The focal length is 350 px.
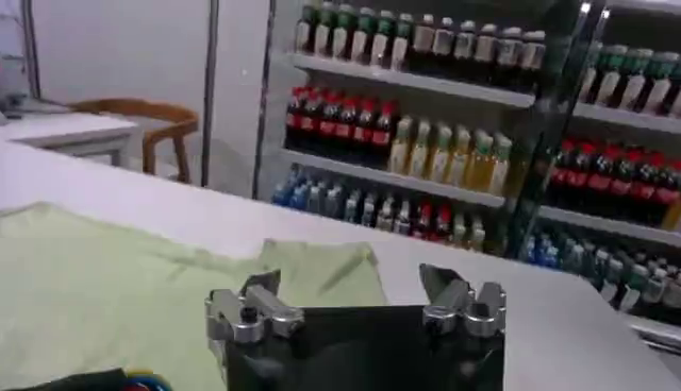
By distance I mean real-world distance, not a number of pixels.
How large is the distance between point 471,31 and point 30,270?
1299mm

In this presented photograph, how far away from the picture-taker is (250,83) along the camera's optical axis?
1944 millimetres

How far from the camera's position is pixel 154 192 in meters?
0.619

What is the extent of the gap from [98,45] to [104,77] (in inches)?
7.08

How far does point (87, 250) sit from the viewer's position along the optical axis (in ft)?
1.389

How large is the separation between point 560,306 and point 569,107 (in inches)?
32.10

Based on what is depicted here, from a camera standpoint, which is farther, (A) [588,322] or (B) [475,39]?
(B) [475,39]

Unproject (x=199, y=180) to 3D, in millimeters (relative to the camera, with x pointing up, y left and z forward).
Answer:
(139, 901, 2182)

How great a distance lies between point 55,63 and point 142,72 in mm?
623

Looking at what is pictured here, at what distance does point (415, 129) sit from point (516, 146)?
14.24 inches

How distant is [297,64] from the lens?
129.7 centimetres

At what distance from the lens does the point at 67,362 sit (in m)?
0.276

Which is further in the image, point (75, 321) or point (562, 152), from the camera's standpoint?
point (562, 152)

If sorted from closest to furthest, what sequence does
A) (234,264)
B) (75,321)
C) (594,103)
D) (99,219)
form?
(75,321)
(234,264)
(99,219)
(594,103)

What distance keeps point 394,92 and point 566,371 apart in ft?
4.519

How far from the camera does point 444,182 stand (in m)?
1.310

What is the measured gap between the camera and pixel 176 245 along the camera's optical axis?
463 mm

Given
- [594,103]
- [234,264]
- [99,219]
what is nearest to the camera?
[234,264]

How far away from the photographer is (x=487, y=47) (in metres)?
1.175

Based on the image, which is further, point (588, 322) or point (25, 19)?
point (25, 19)

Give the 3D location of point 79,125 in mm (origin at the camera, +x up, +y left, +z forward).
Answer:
(217, 752, 988)

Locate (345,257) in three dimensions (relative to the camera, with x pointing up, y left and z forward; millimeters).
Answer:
(-74, -1, 475)

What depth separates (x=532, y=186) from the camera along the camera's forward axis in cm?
115.8
